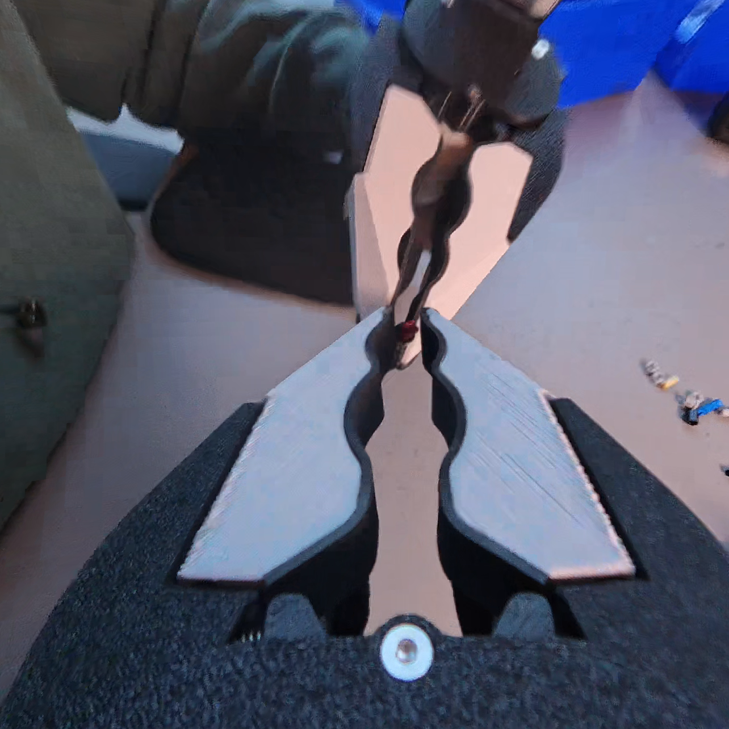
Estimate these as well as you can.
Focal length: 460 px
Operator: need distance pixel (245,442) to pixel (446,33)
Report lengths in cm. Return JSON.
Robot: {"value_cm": 18.1}
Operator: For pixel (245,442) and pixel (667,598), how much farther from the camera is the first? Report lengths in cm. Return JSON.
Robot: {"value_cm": 3.1}
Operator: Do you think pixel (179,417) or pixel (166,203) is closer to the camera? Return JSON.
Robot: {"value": "pixel (179,417)"}
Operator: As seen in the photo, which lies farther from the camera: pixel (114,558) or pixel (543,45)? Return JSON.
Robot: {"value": "pixel (543,45)"}
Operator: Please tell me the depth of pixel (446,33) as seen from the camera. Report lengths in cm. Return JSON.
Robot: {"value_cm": 17.8}
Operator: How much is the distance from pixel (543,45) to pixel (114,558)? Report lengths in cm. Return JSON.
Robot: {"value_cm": 23.3}
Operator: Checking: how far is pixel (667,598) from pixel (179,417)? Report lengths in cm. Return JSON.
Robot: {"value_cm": 25.1}
